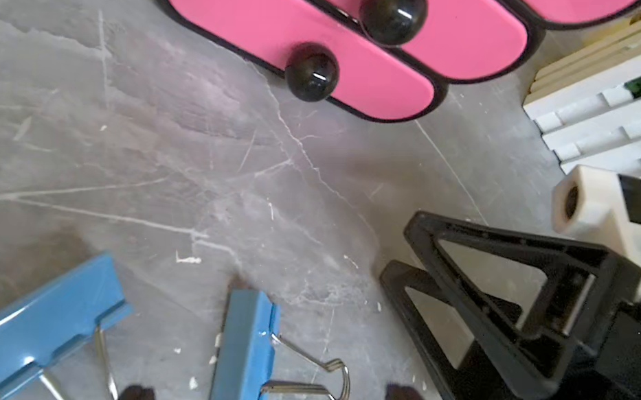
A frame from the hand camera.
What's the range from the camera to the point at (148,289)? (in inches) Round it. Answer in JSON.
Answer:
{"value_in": 8}
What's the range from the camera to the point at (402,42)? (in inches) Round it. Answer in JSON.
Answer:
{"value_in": 9}
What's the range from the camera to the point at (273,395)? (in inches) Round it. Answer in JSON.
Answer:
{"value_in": 9}
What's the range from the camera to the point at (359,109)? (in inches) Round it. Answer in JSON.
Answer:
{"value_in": 12}
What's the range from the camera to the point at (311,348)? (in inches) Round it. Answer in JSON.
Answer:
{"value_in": 10}
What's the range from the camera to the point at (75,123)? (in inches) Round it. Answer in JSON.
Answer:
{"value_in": 8}
